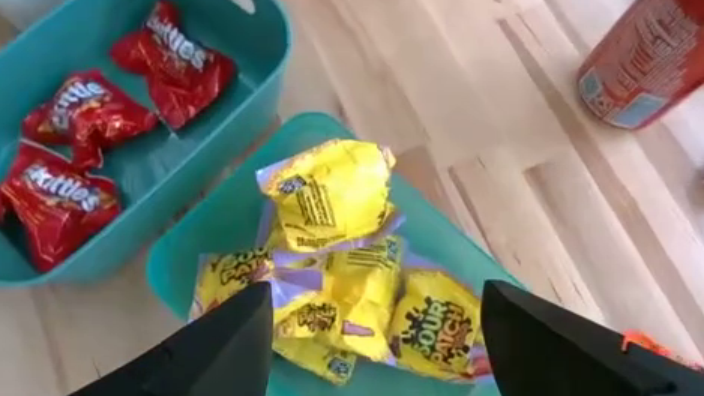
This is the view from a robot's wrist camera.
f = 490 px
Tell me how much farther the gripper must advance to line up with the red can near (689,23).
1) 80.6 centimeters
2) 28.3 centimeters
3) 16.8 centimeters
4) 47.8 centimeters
3
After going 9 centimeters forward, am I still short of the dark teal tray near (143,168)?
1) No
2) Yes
2
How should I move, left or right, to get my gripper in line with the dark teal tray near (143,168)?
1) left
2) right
1
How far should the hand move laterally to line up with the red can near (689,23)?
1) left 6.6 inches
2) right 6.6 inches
2
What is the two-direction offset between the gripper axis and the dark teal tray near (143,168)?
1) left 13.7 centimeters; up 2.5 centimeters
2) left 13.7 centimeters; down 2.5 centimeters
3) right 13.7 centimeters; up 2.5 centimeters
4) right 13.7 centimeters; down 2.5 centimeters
2
